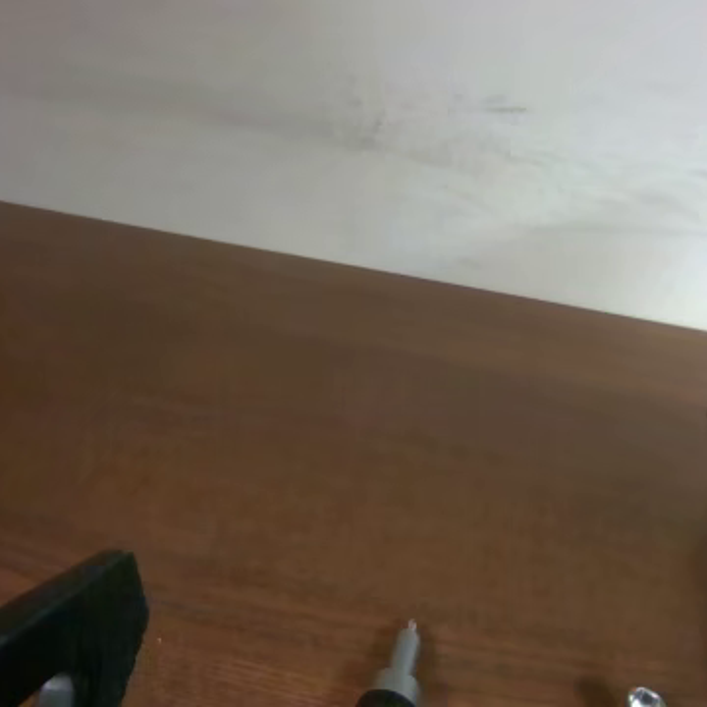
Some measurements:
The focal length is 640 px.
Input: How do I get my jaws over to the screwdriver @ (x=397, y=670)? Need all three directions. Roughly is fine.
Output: left 19 mm / down 147 mm / forward 97 mm
